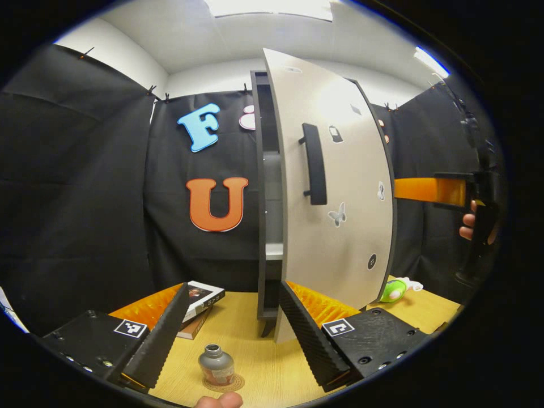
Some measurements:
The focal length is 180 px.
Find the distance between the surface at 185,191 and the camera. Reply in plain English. In camera coordinates, the surface at 185,191 has a depth of 84.7 cm.
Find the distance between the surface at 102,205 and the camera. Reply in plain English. In camera coordinates, the surface at 102,205 has a depth of 53.0 cm.
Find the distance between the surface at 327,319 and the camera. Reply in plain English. In camera coordinates, the surface at 327,319 has a depth of 8.4 cm.
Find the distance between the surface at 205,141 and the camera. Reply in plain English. In camera coordinates, the surface at 205,141 has a depth of 90.6 cm.
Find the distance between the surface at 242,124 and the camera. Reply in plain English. In camera coordinates, the surface at 242,124 has a depth of 94.4 cm.
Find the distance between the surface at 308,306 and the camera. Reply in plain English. In camera coordinates, the surface at 308,306 has a depth of 10.3 cm.
